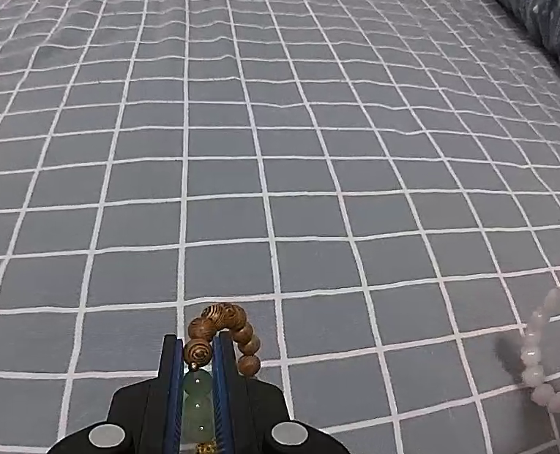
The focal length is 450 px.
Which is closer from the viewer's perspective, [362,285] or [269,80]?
[362,285]

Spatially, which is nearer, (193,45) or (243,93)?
(243,93)

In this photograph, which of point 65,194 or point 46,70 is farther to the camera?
point 46,70

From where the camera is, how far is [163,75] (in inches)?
14.39

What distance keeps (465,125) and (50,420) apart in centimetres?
39.4

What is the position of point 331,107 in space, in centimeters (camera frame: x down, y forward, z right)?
(-10.0, 36.9, 4.5)

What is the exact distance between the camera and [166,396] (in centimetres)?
8.3

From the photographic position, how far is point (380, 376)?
0.207 m

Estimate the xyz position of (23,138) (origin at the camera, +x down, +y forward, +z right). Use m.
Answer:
(-0.068, 0.287, -0.186)

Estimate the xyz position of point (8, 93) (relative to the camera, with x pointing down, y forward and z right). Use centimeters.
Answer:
(-11.9, 32.3, -22.8)

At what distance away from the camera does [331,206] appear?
284 millimetres

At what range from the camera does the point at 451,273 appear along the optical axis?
25.9cm

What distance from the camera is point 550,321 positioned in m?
0.245

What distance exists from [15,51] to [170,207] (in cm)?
28.0

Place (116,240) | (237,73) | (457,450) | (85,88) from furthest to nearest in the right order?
1. (237,73)
2. (85,88)
3. (116,240)
4. (457,450)

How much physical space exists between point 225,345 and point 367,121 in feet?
0.943

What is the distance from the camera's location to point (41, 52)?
1.223 feet

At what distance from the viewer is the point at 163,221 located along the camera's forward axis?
0.829ft

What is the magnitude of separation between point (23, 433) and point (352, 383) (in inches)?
5.97

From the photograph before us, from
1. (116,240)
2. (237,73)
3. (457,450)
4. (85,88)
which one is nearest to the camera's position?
(457,450)

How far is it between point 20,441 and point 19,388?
0.027 m

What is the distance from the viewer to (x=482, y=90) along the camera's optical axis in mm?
444

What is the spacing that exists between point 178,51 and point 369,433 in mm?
362
